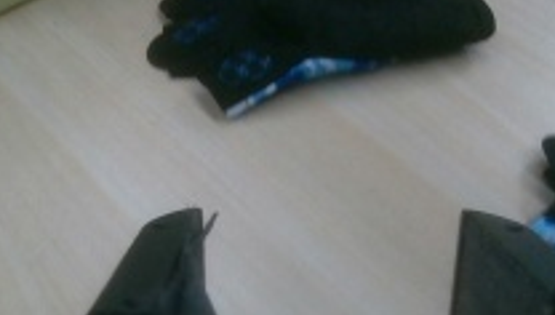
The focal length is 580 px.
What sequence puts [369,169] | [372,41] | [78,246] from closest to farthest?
[78,246], [369,169], [372,41]

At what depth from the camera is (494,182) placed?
0.633 feet

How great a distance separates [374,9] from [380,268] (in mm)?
99

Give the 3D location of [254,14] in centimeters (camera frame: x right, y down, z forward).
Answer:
(-0.8, -5.3, 22.2)

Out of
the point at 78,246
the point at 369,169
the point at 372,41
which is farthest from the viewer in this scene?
the point at 372,41

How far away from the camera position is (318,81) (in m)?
0.218

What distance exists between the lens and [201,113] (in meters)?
0.205

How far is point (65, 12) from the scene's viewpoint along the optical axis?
0.235 metres

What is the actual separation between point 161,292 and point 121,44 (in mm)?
169

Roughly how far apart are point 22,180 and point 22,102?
0.112 ft

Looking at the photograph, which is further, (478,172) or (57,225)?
(478,172)

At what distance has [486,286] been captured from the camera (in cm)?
9.0

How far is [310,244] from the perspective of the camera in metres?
0.173

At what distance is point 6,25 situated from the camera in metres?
0.228

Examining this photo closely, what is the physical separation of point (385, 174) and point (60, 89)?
11.8 centimetres

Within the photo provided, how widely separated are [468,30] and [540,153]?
5.4cm

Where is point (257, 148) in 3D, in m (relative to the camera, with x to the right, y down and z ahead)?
(-0.007, -0.003, 0.197)

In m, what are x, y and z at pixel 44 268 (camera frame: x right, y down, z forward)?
(-0.067, 0.032, 0.163)

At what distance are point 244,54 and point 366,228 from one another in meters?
0.077

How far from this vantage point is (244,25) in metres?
0.220

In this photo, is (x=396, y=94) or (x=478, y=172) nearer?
(x=478, y=172)

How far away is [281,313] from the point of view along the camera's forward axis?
0.158 meters
